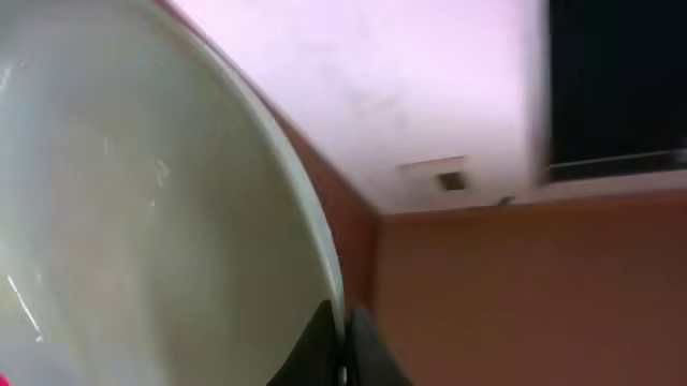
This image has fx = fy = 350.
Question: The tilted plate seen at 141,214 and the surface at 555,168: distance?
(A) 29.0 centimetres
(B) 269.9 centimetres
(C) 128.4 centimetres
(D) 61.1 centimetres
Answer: D

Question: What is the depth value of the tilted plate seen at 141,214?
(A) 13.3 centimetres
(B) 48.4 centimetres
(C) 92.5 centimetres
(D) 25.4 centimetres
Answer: A

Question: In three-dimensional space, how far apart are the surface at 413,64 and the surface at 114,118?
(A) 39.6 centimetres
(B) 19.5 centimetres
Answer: A

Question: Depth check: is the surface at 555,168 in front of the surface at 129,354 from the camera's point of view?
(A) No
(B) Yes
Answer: A

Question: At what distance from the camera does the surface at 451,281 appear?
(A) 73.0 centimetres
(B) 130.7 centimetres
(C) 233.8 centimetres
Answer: A

